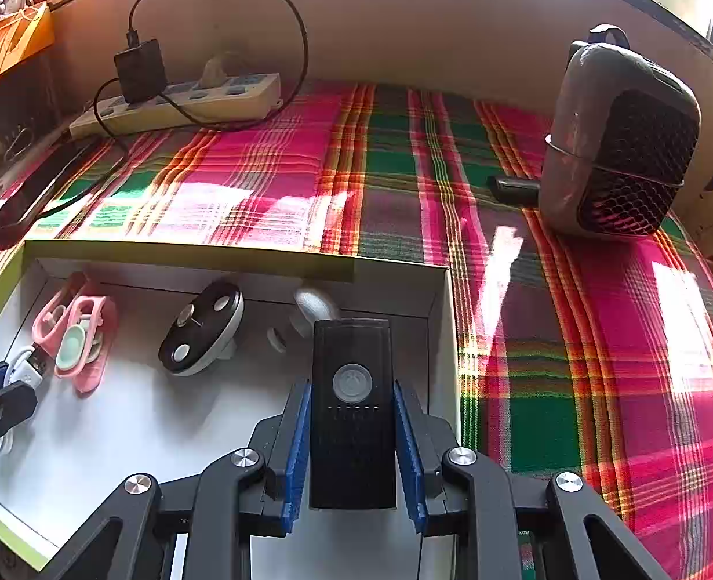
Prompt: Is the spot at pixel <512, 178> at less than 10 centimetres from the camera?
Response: no

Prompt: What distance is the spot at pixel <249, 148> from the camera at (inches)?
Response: It's 10.2 inches away.

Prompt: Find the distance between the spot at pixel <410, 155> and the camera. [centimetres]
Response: Its depth is about 26.1 centimetres.

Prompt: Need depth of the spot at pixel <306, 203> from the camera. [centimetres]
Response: It's roughly 21.5 centimetres from the lens.

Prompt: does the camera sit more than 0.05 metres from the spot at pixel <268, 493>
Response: yes

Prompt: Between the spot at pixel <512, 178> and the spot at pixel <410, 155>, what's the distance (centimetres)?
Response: approx 8.0 centimetres

